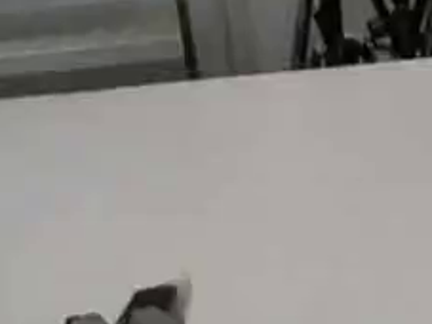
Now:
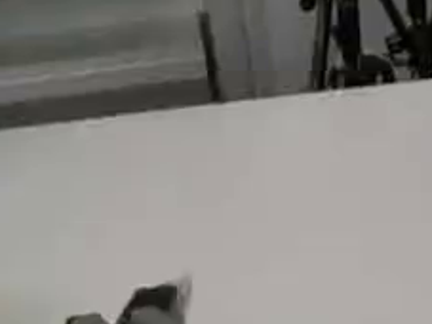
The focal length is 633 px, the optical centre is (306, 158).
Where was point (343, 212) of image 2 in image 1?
[312, 191]
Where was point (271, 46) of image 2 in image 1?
[252, 29]
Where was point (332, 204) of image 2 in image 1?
[300, 183]
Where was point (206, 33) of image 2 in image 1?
[183, 14]
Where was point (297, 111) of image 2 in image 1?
[279, 89]
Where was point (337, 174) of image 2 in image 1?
[308, 152]
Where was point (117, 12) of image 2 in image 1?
out of view
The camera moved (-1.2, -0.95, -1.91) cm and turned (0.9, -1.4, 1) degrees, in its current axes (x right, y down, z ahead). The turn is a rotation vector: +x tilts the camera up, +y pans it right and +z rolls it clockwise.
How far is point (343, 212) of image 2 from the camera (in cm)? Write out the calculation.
Same point in image 1: (312, 191)
Lens distortion: small
Corrected for the turn = (312, 191) rotated by (-0.9, 1.4, -1) degrees = (328, 201)
Parallax in x = 328 - 343 = -15 px
Pixels from centre = 328 - 306 = 22 px
Depth = (focal length · move right - pixels from centre · move ahead) / parallax = (633 · (-1.2) - 22 · (-1.91)) / (-15) = (-759.6 - (-42.02)) / (-15) = -717.58 / (-15) = 47.8 cm
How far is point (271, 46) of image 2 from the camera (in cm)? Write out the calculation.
Same point in image 1: (252, 29)
Lens distortion: small
Corrected for the turn = (252, 29) rotated by (-0.9, 1.4, -1) degrees = (266, 40)
Parallax in y = 40 - 46 = -6 px, too small to triangulate
Depth ≈ 168.6 cm
